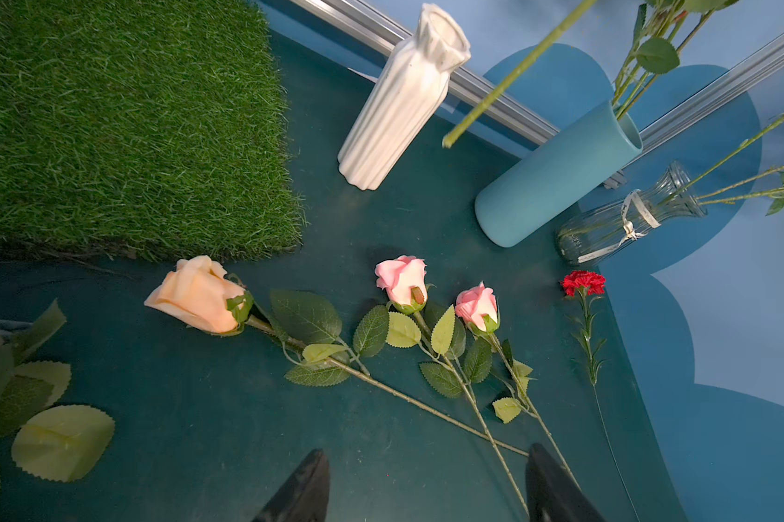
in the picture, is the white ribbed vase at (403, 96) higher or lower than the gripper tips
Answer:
Higher
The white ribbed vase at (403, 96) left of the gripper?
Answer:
Yes
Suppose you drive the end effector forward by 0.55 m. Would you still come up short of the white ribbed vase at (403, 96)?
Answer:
No
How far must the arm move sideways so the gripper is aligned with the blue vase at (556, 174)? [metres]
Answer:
0.160 m right
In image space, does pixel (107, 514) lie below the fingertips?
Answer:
Yes
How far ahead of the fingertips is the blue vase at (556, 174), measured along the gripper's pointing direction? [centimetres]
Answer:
33.4 cm
